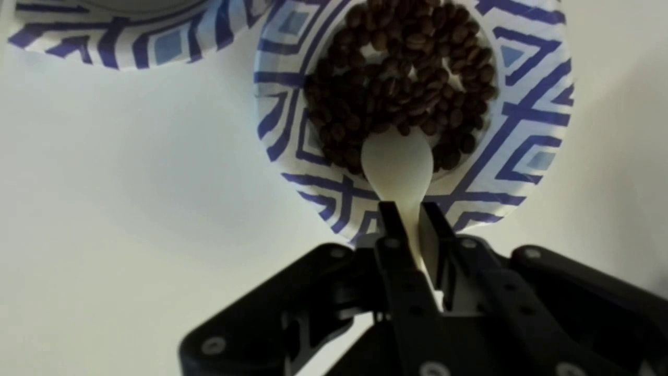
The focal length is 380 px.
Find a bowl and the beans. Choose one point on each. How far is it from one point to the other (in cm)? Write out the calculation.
Bowl: pixel (533, 120), depth ≈ 18.4 cm
Beans: pixel (400, 78), depth ≈ 19.0 cm
Gap in the image plane ≈ 6.6 cm
Depth gap = 19.0 − 18.4 = 0.6 cm
Straight-line distance = √(gap in the image plane² + depth gap²) = √(6.6² + 0.6²) = 6.6 cm
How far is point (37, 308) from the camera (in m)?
0.202
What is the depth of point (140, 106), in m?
0.182
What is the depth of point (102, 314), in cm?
20.9
